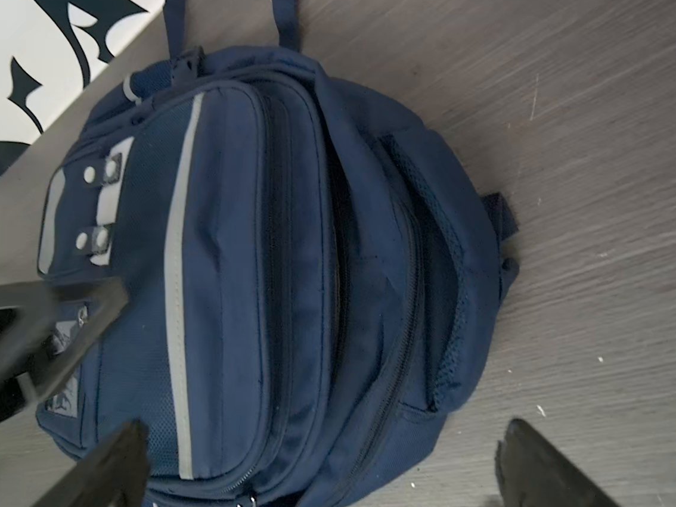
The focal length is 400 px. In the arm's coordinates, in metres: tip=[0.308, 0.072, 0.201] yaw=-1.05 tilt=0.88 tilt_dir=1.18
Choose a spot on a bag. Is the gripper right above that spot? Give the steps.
Bag: at (297, 234)
Going straight down, the gripper lands at: (483, 357)
Offset right in the picture ≈ -0.078 m
Offset up in the picture ≈ 0.059 m
Picture right, in the arm's axes = (cos(yaw), sin(yaw)) = (cos(-1.05), sin(-1.05)) = (0.498, -0.867)
Picture up, in the arm's axes = (-sin(yaw), cos(yaw)) = (0.867, 0.498)
Move = offset right * picture right + offset up * picture up = -0.078 * (0.498, -0.867) + 0.059 * (0.867, 0.498) = (0.012, 0.097) m
Goal = tip + move = (0.308, 0.072) + (0.012, 0.097) = (0.320, 0.169) m
Distance to move = sqrt(0.012^2 + 0.097^2) = 0.098 m
Lined up (within 0.02 m)? 0.098 >= 0.02, so no
